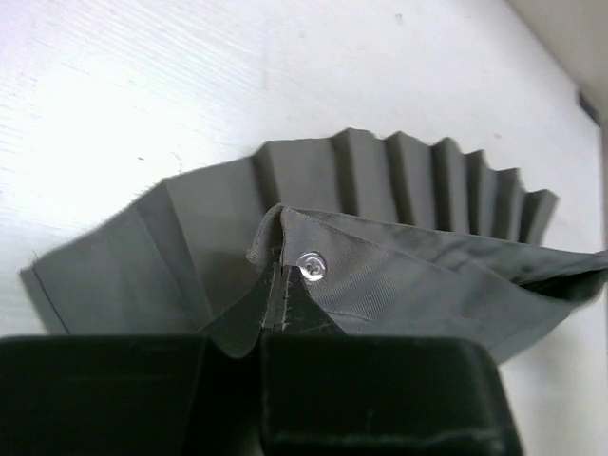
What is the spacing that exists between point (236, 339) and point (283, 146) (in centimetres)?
20.9

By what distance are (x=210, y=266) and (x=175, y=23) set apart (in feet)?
0.519

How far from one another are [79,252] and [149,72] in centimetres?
11.5

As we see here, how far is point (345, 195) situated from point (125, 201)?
0.501 feet

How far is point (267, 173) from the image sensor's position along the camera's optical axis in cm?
25.8

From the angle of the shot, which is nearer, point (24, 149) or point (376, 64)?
point (24, 149)

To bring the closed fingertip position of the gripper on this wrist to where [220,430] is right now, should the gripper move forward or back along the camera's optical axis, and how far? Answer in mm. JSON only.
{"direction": "back", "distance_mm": 98}

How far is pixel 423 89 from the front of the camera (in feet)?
1.276

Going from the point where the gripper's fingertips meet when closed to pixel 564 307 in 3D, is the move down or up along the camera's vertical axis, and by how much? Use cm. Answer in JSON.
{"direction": "down", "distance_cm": 5.5}

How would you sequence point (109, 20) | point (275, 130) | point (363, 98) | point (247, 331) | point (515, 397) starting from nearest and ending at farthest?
point (247, 331) < point (109, 20) < point (275, 130) < point (363, 98) < point (515, 397)

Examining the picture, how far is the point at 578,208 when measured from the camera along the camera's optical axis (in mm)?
615

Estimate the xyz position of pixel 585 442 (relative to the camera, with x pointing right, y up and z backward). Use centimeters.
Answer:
(42.4, -30.9, -54.3)

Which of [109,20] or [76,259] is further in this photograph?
[109,20]

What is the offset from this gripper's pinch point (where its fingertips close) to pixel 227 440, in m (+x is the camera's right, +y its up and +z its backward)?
(-0.005, -0.015, 0.094)

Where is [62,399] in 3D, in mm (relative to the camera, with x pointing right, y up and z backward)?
(-20, -14, -31)

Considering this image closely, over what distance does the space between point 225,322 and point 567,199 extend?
2.242 feet

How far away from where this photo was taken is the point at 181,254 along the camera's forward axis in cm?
21.5

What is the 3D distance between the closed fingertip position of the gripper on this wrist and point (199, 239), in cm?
8.9

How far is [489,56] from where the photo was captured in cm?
48.0

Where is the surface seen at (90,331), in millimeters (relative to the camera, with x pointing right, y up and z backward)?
(-107, -52, -192)

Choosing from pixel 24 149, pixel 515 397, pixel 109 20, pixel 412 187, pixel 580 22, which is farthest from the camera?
pixel 580 22

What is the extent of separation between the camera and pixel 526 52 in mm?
550

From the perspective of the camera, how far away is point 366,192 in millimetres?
287

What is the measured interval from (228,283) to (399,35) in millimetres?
311

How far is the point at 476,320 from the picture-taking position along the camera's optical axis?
0.303 meters

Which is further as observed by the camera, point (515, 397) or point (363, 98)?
point (515, 397)

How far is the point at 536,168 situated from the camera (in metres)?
0.533
